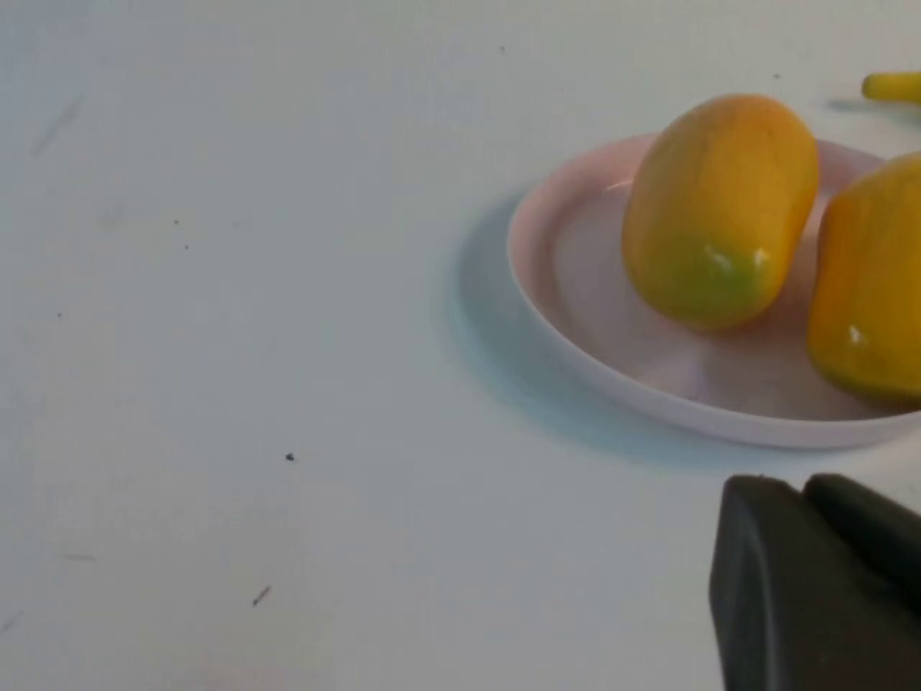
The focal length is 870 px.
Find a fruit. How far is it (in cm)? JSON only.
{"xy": [727, 180], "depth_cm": 29.0}
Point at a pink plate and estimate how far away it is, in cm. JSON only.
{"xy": [746, 385], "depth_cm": 30.6}
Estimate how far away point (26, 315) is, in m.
0.342
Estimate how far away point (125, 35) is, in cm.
55.0
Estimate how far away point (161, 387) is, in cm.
31.1
